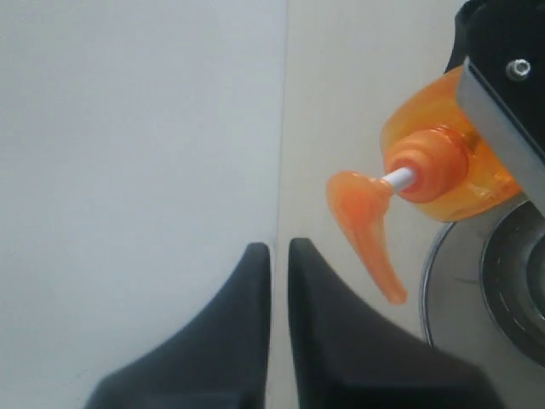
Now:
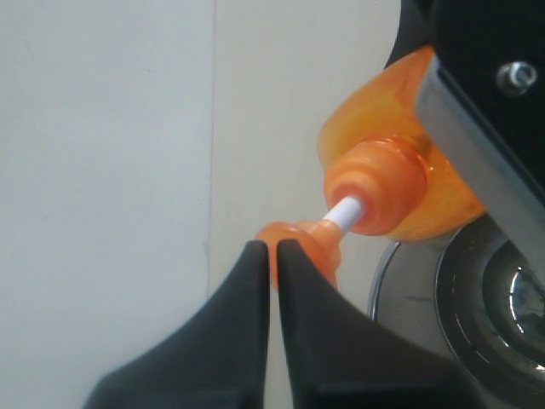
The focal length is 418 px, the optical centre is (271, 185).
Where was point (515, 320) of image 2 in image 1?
out of view
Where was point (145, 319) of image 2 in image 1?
hidden
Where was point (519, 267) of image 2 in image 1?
out of view
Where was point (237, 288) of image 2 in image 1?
on the gripper
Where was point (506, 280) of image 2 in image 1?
out of view
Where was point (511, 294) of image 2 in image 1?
out of view
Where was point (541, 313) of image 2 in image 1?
out of view
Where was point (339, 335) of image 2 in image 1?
on the gripper
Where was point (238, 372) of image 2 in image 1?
on the gripper
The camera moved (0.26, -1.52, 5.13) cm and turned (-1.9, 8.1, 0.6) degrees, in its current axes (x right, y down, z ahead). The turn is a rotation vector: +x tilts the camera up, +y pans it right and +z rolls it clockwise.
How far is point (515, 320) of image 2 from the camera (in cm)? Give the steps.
In image 1: out of view, so can't triangulate
Depth by eye ≈ 24.1 cm
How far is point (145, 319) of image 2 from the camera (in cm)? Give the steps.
In image 1: hidden, so can't triangulate
Depth by eye ≈ 43.6 cm
